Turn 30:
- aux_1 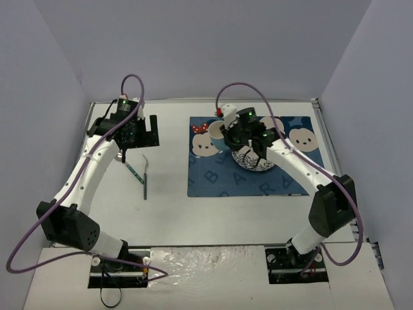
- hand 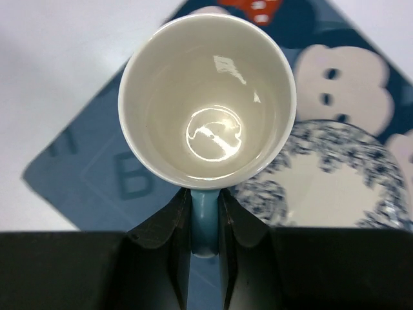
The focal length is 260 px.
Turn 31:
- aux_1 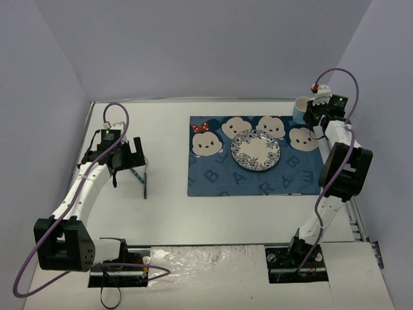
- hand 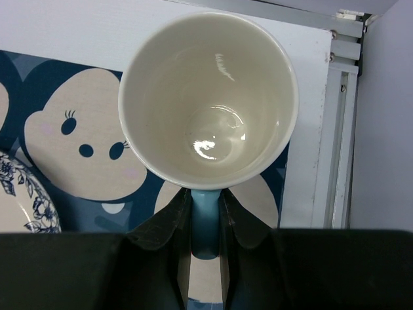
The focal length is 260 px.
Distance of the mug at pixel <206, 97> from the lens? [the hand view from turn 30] The camera is 155 mm from the mug at pixel <206, 97>.
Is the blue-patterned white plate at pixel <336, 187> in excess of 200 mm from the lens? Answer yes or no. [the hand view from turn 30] yes
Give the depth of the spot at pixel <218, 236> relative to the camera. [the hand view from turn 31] That's 123 mm.
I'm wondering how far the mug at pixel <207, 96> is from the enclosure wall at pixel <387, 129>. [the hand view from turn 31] That's roughly 205 mm.
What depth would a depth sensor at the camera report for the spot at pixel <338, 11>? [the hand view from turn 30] The depth is 322 mm.
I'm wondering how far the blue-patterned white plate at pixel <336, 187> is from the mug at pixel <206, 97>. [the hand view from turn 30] Around 242 mm.
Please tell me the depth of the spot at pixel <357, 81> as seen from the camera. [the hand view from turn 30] Roughly 324 mm.
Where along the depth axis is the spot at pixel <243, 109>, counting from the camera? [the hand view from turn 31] Approximately 155 mm.
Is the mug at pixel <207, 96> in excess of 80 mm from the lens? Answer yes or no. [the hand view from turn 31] yes
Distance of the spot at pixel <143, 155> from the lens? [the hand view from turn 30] Roughly 113 mm.
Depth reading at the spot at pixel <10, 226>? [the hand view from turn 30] Its depth is about 293 mm.
